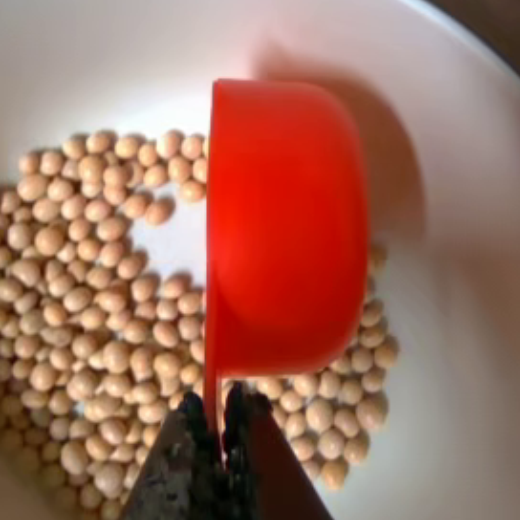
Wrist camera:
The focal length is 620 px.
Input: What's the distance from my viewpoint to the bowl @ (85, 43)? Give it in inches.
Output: 5.4
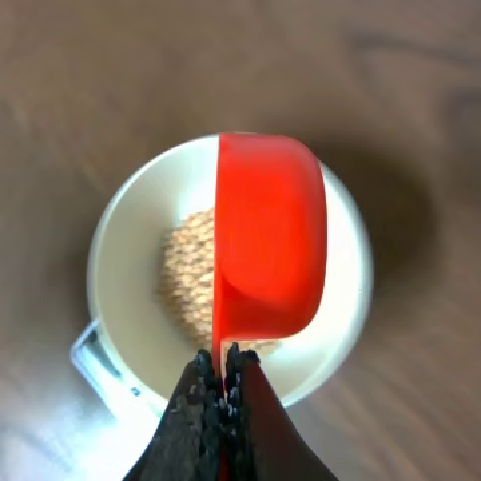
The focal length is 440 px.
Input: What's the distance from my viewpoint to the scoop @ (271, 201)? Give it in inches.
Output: 3.9
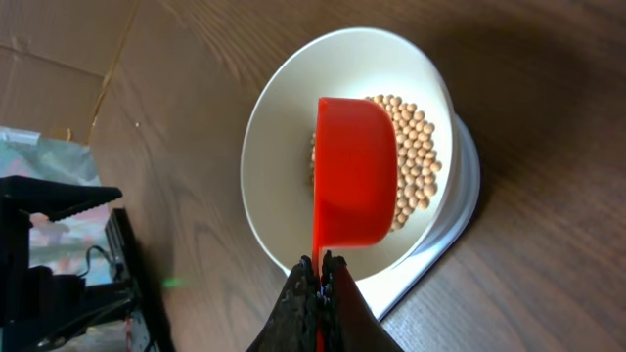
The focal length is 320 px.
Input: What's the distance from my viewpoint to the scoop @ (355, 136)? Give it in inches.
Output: 3.9
